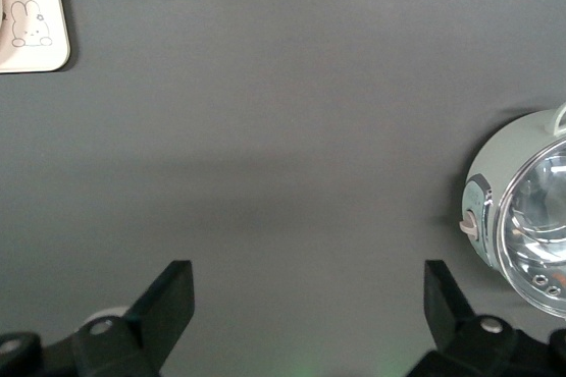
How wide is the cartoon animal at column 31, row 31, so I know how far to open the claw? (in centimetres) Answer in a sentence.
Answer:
The span of the cartoon animal at column 31, row 31 from edge to edge is 4.6 cm.
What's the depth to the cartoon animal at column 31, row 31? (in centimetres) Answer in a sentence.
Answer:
The cartoon animal at column 31, row 31 lies at roughly 56.1 cm from the camera.
